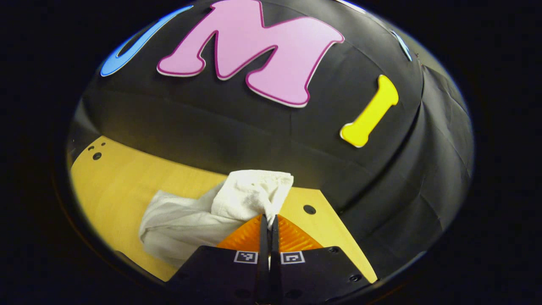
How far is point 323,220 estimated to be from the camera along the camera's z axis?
16.14 inches

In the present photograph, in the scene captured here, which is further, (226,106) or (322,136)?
(322,136)

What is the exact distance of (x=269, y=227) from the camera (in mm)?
104

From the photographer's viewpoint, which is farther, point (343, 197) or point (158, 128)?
point (343, 197)

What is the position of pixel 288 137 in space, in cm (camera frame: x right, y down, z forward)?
(4.4, -5.1, 33.5)

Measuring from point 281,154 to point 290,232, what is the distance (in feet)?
0.94

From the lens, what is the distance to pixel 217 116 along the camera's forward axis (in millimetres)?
267

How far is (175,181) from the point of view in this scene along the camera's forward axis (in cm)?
31.8

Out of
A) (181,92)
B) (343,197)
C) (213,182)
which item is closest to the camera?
(181,92)

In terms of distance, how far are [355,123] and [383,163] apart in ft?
1.30

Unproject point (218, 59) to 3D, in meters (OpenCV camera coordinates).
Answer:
(-0.097, -0.205, 0.178)

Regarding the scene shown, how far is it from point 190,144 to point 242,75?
0.23 metres

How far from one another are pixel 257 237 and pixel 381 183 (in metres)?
0.74

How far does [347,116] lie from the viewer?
0.32 meters

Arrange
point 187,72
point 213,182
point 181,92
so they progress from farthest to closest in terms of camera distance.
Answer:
point 213,182
point 181,92
point 187,72

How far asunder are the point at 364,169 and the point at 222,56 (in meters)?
0.67

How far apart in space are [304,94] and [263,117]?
11.0 cm

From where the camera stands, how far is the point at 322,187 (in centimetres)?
53.4

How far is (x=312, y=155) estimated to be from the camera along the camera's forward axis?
391 mm

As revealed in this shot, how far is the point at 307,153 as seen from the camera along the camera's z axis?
38.2 cm

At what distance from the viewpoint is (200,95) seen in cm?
22.7

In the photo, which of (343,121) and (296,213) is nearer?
(343,121)

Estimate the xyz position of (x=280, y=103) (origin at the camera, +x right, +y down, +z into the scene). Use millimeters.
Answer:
(21, -127, 270)
